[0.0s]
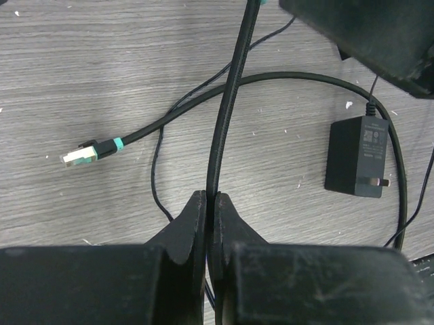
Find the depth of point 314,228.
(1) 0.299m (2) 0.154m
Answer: 1
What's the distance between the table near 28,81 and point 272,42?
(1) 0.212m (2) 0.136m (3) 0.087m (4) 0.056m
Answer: 1
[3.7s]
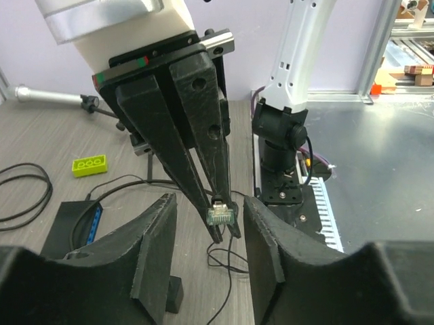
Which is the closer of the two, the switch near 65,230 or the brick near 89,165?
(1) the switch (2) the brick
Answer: 1
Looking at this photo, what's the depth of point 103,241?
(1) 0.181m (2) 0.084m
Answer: 2
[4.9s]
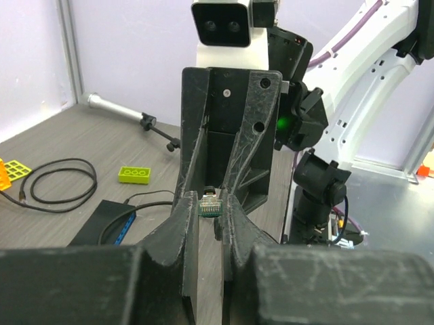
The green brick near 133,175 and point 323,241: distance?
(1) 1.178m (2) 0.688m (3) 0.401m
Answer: 3
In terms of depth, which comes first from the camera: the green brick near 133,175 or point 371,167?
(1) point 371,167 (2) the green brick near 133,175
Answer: 2
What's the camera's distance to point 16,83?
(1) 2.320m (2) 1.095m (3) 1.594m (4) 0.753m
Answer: 4
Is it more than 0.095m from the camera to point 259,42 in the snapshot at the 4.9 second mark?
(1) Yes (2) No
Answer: 1
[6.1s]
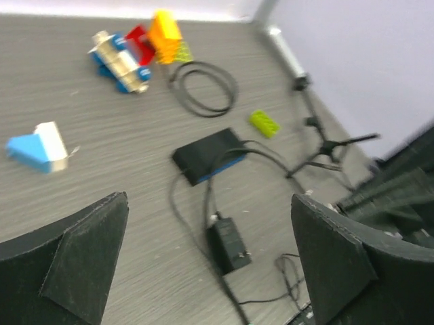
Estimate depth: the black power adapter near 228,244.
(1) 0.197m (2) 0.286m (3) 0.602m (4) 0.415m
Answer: 4
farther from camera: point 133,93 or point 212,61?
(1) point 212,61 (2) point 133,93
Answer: 1
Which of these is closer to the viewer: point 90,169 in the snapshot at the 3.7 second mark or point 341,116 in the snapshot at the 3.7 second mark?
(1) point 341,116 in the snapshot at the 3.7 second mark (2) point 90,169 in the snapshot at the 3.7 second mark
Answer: 2
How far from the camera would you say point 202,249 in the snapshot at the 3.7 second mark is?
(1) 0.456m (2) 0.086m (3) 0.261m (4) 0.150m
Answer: 1
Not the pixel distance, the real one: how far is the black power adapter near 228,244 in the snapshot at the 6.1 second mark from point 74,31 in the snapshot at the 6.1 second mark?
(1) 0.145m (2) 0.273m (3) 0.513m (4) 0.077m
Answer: 3
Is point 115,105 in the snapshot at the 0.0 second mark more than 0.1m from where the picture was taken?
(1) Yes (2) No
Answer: 1
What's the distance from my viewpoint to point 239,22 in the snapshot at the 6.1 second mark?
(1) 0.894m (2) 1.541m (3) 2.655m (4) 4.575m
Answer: 1
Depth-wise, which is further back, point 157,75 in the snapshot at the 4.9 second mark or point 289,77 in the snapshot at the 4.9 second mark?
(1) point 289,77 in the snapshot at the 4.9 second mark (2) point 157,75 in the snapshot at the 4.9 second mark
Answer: 2
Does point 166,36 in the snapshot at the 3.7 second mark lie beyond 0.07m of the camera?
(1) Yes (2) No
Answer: 1
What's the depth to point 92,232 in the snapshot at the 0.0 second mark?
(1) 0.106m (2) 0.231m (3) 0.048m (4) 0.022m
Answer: 2
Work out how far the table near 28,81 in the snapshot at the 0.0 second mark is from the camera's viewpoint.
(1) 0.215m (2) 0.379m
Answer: 1
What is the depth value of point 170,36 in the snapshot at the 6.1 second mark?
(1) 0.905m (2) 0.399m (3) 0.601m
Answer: 3
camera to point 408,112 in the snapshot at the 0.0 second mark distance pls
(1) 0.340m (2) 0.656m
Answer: 1
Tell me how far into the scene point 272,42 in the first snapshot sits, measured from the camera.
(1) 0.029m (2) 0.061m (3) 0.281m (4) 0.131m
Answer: 3
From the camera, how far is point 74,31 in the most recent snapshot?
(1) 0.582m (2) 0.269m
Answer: 1
